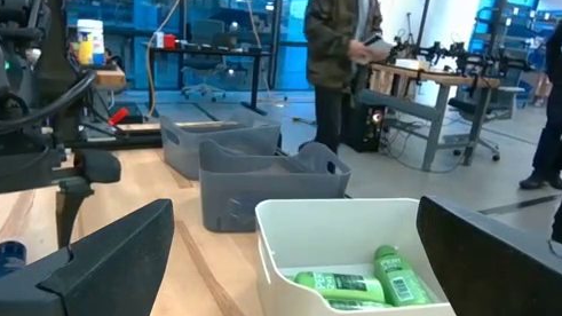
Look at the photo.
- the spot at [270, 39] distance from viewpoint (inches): 156.8
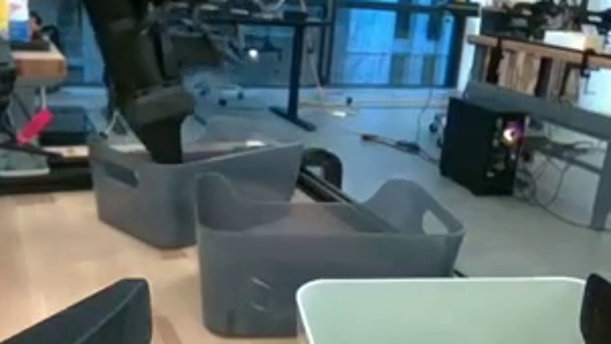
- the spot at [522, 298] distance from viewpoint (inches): 15.7
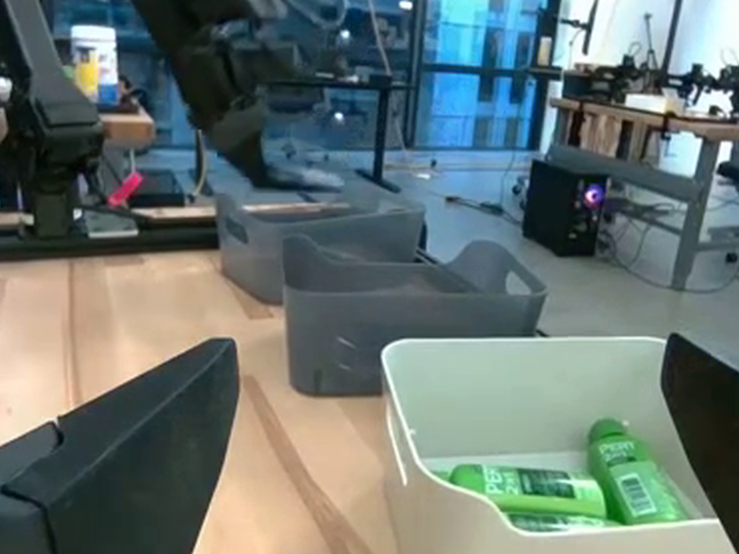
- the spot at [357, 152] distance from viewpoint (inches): 166.2
